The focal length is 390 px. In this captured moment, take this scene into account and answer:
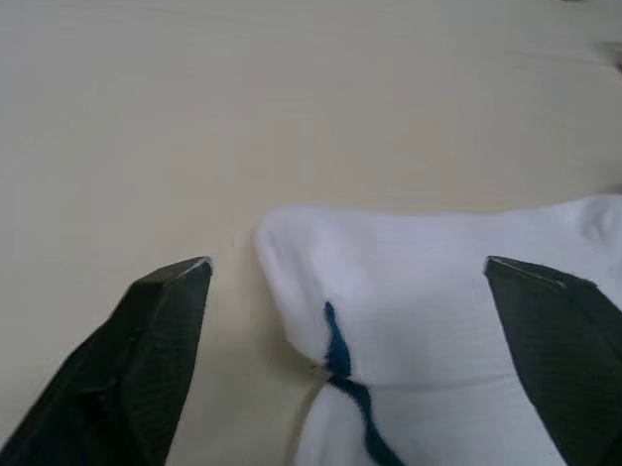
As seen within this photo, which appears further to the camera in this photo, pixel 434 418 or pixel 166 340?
pixel 434 418

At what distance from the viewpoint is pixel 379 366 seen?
0.135 meters

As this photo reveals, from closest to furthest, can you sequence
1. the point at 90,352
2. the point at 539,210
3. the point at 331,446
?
the point at 90,352 < the point at 331,446 < the point at 539,210

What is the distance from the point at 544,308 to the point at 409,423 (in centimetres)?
6.9

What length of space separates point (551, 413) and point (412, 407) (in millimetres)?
60

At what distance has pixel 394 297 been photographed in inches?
6.01

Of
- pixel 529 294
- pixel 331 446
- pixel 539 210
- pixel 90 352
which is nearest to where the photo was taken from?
pixel 90 352

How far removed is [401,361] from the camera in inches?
5.40

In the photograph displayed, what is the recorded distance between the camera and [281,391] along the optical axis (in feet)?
0.404

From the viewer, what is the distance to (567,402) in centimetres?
7.0

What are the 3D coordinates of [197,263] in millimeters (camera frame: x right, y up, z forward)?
(-27, -7, 95)

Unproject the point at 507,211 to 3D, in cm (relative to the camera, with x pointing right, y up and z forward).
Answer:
(10.4, 1.1, 20.8)

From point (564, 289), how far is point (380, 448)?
0.078 m

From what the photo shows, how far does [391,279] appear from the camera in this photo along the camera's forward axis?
0.158m

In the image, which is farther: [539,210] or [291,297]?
[539,210]

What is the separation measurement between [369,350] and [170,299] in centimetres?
8.4

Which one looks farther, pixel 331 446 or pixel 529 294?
pixel 331 446

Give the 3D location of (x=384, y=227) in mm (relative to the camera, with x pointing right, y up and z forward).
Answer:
(32, 3, 175)

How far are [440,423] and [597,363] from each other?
0.076 meters

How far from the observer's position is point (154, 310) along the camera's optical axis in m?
0.067

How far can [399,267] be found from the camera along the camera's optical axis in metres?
0.163

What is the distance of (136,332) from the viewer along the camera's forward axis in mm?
63

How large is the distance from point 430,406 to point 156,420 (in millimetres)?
94
